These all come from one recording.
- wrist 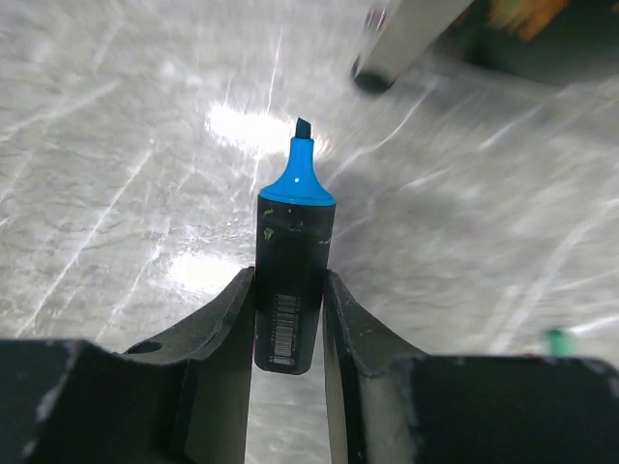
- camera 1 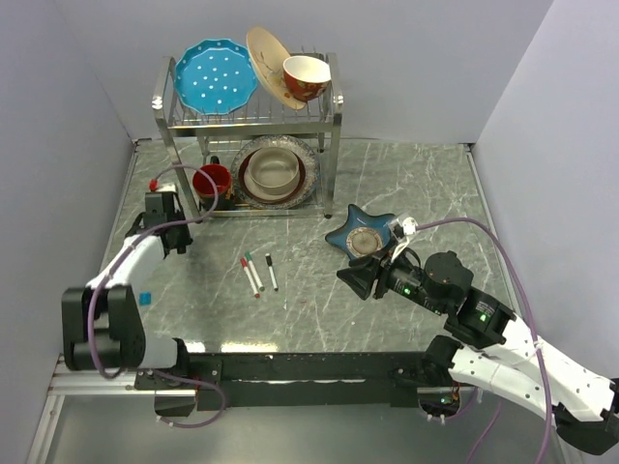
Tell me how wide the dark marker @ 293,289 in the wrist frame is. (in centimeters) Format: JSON {"value_cm": 2.6}
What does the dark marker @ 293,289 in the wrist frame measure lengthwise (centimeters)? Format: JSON {"value_cm": 9.8}
